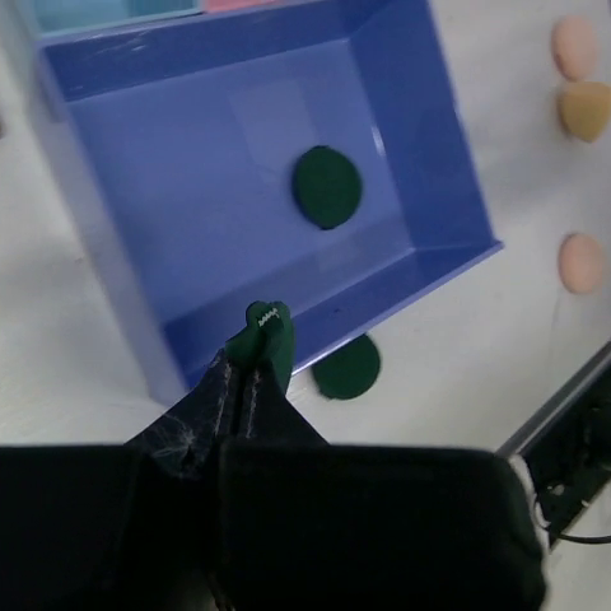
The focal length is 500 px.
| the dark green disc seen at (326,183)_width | 5 centimeters |
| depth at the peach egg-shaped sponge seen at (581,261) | 48 centimeters |
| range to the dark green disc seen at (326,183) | 32 centimeters |
